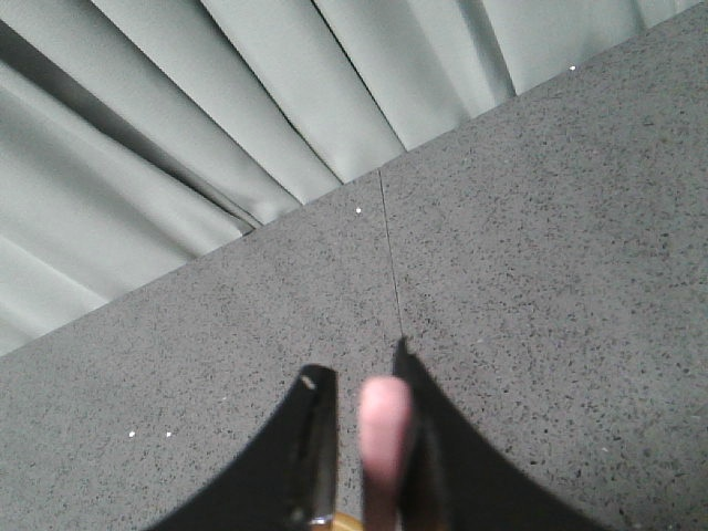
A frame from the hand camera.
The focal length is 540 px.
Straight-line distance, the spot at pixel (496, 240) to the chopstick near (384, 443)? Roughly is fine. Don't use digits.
thirty-two centimetres

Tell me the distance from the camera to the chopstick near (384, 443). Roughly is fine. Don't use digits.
nine centimetres

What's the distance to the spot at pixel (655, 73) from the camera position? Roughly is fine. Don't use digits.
forty-one centimetres

